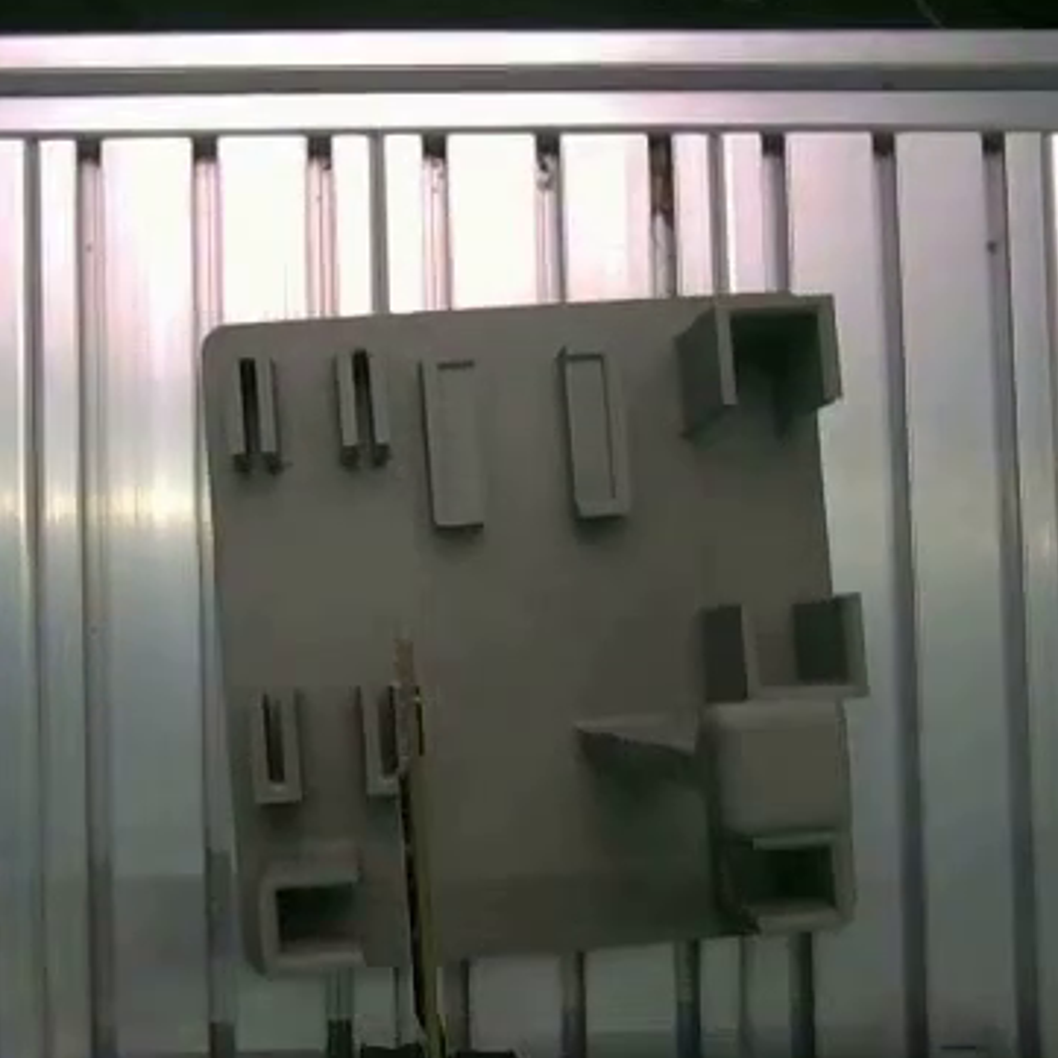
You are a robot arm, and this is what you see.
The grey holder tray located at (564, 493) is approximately 0.201m in width.
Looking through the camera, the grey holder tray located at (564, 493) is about 0.389m away.
